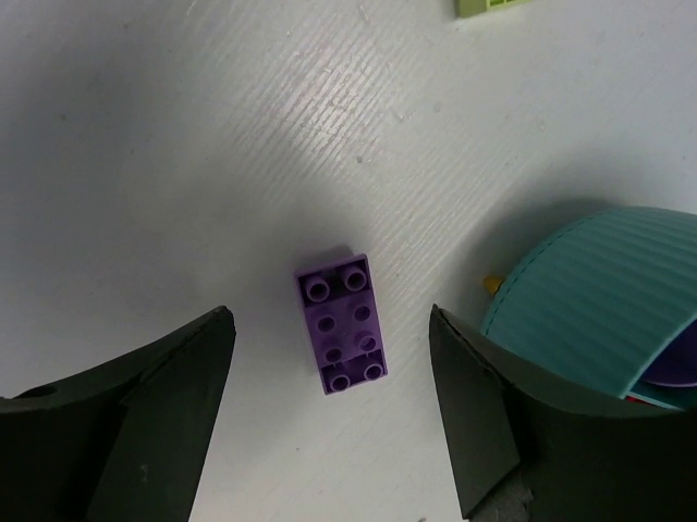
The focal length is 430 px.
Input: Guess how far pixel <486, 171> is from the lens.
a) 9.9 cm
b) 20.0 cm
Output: b
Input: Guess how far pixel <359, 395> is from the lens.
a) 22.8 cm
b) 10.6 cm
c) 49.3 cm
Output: a
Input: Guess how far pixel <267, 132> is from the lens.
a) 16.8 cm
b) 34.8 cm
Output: a
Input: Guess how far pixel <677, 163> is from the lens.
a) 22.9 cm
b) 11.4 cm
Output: a
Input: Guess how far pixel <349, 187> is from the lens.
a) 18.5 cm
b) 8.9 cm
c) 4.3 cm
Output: a
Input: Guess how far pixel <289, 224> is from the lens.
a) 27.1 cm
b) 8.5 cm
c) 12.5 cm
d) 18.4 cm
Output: d
